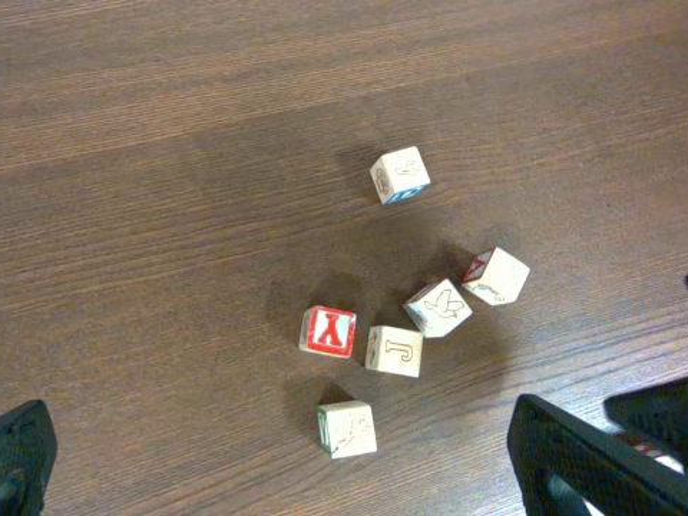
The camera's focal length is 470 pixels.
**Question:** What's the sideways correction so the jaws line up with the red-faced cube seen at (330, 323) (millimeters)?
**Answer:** About 30 mm right, I think.

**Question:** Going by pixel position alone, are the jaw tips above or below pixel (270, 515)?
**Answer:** In the 2D image, the jaw tips are above pixel (270, 515).

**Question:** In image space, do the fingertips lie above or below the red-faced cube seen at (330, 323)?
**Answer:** In the picture, the fingertips are below the red-faced cube seen at (330, 323).

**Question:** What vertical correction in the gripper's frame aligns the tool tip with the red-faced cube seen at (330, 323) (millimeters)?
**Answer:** It's 105 mm down in the gripper's frame.

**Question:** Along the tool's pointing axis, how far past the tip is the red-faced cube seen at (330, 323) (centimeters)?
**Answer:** 19.2 cm or so.

